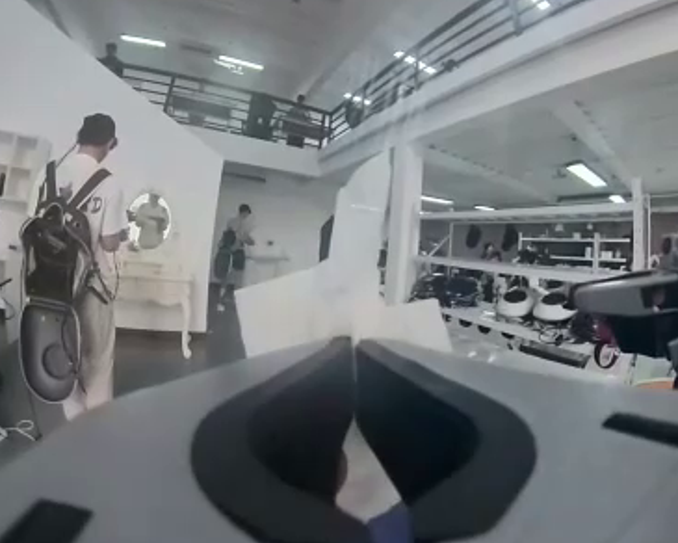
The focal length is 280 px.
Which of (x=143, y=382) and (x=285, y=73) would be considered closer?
(x=143, y=382)

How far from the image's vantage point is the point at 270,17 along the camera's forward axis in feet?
14.397

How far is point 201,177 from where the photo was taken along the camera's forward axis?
109.21 inches

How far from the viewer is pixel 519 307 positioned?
74.58 inches

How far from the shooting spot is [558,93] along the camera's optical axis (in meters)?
1.387

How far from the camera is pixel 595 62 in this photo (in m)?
1.054

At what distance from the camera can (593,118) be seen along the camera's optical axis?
193.9cm

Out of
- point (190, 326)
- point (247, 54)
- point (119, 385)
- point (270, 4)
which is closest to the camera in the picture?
point (119, 385)

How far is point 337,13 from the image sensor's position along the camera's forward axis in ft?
13.811

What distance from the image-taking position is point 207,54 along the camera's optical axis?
555.2 centimetres

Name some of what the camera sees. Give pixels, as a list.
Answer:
- white sheet (316, 304)

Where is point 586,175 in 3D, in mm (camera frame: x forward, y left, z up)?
(2714, -3193, 1073)

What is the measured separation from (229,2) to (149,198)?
4.910m

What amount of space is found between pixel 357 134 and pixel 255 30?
4.356 metres

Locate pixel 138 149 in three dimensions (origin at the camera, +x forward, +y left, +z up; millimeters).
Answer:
(2366, 2100, 1150)

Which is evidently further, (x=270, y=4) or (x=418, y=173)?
(x=270, y=4)

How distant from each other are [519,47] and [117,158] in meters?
3.770

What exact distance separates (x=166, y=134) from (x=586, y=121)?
4384 mm
